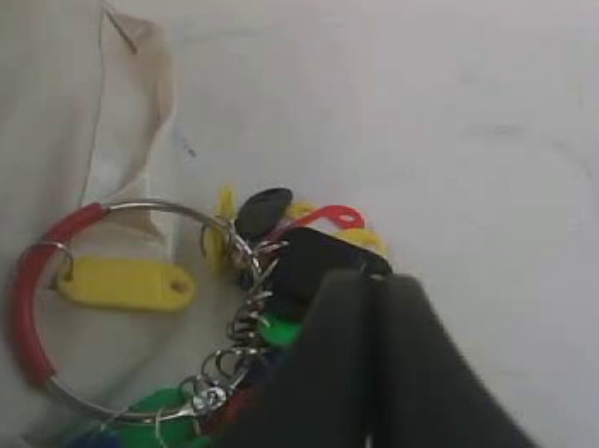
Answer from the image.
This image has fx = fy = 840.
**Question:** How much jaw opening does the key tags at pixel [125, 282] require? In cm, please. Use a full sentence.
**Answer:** To grasp the key tags at pixel [125, 282], the gripper must open about 1.9cm.

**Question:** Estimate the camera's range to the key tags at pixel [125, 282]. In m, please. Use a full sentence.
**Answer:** Measured from the camera, the key tags at pixel [125, 282] is 0.319m away.

